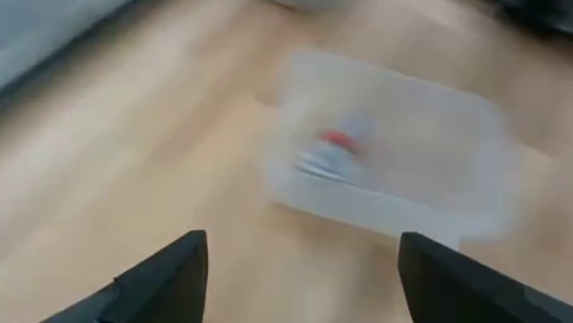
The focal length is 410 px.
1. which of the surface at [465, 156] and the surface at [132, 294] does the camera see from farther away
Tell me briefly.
The more distant is the surface at [465, 156].
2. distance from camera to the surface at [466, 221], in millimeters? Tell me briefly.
Approximately 373 millimetres.
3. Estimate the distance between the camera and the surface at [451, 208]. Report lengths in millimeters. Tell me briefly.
It's roughly 378 millimetres from the lens.
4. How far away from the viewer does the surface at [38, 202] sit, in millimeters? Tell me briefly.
Roughly 315 millimetres.
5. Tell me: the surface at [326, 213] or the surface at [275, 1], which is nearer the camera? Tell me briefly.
The closer one is the surface at [326, 213].
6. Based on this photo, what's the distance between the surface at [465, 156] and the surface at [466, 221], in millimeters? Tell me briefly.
About 74 millimetres.
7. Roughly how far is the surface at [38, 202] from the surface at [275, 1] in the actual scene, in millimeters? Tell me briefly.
Roughly 330 millimetres in a straight line.
